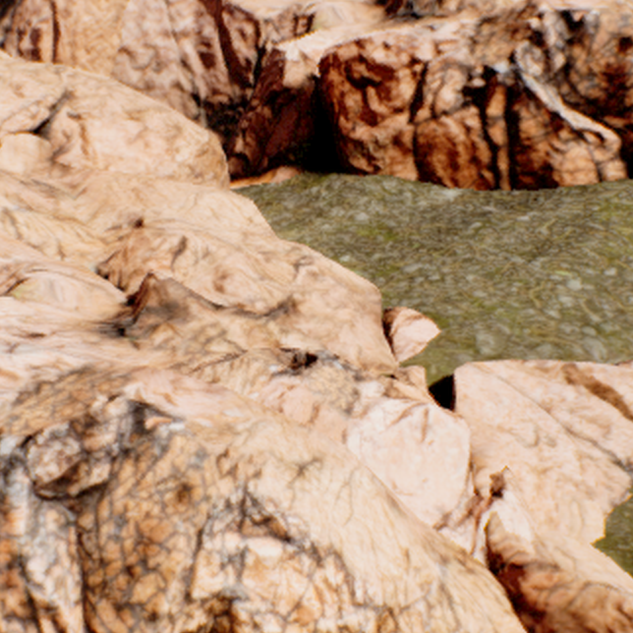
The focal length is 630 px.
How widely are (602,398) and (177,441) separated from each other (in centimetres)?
1751

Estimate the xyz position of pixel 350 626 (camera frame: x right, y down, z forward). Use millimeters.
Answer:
(714, 6513, 13575)

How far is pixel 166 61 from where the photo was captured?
75.6m

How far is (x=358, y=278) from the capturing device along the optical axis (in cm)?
3391

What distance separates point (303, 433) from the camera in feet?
52.4

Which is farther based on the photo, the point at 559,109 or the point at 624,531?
the point at 559,109

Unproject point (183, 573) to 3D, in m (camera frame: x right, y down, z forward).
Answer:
(-2.63, 5.04, 12.60)

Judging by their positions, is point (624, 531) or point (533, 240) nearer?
point (624, 531)

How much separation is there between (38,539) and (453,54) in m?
46.5

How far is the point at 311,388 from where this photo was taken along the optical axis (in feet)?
63.7

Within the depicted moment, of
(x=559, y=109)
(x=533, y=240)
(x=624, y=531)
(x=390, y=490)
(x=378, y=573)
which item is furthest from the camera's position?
(x=559, y=109)

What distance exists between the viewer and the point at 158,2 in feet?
250

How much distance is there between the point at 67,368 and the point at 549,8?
46001mm

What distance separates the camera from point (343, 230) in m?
43.7

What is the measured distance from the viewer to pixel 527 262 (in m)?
35.8

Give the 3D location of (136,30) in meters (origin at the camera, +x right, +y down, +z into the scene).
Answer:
(-22.31, -35.50, 76.18)

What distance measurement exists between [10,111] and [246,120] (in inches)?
967

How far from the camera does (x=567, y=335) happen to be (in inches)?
1143

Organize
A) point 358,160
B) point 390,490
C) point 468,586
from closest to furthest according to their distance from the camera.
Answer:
point 468,586, point 390,490, point 358,160

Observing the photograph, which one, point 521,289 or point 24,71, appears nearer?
point 521,289

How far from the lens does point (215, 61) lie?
7296cm

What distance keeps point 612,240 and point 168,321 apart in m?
27.2

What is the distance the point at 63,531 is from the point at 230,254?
1820cm
